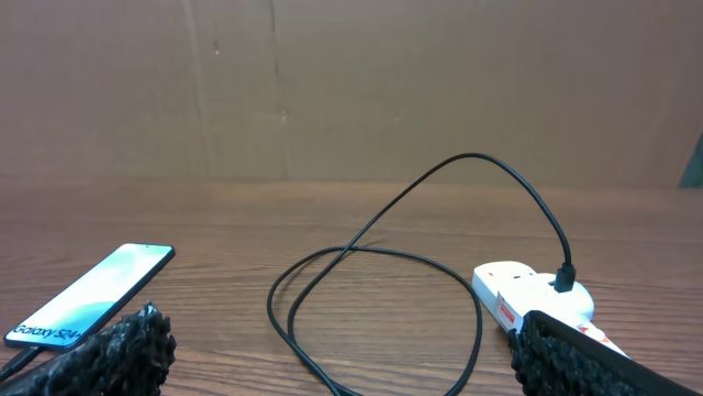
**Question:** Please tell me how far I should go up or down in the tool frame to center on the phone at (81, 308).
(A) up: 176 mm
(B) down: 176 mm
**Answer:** B

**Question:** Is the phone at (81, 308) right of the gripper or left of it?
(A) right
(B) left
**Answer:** B

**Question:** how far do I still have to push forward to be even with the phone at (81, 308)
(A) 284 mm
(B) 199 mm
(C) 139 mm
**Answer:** B

